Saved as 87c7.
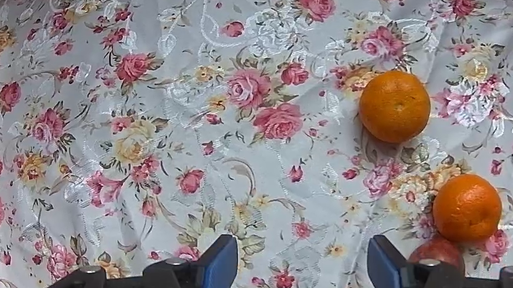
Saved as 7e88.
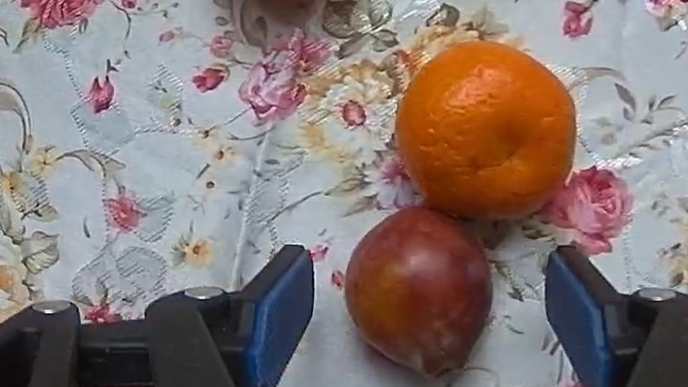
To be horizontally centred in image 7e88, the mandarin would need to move left.
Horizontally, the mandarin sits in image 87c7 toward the right.
